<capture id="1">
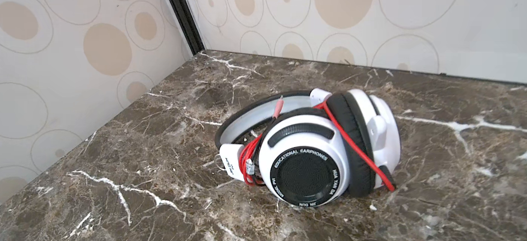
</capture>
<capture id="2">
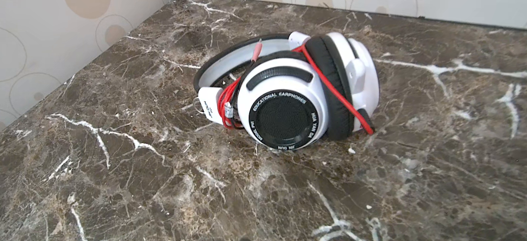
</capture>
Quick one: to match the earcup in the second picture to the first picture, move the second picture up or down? down
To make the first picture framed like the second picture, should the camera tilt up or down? down
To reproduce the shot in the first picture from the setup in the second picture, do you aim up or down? up
